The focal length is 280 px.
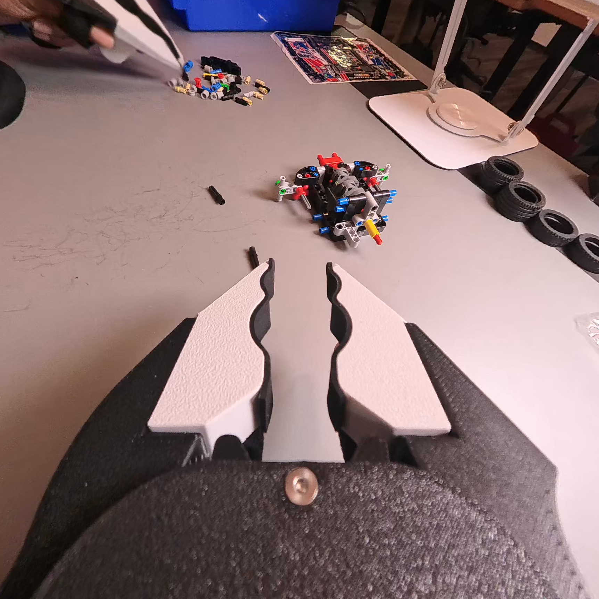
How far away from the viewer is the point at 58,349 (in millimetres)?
172

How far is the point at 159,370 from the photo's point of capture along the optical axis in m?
0.077

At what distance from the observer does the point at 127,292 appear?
0.196m

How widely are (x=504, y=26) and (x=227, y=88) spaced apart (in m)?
1.890

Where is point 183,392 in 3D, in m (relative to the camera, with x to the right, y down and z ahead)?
(-0.029, 0.023, 0.071)

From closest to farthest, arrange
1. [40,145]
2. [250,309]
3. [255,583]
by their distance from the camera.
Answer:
[255,583], [250,309], [40,145]

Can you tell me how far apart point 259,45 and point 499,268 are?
1.582 feet

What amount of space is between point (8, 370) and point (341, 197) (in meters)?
0.258

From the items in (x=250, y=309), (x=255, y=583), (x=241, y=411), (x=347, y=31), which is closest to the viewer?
(x=255, y=583)

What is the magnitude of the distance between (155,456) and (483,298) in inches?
10.31

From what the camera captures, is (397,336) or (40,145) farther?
(40,145)

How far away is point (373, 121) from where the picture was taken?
0.363m

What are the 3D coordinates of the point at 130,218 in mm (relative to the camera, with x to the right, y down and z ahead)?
(-138, -67, 228)

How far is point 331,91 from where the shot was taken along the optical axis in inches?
15.29

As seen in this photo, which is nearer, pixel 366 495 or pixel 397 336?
pixel 366 495

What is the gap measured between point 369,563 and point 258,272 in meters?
0.097

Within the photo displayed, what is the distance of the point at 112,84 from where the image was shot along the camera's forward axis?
31.9 cm

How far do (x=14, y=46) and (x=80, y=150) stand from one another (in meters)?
0.224

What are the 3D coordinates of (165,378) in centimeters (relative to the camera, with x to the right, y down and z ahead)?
(-3.5, 2.1, 7.5)

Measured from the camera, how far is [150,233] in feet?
0.733

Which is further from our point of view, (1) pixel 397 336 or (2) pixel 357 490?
(1) pixel 397 336

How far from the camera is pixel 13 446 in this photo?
14.6 cm

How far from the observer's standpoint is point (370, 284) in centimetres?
22.9
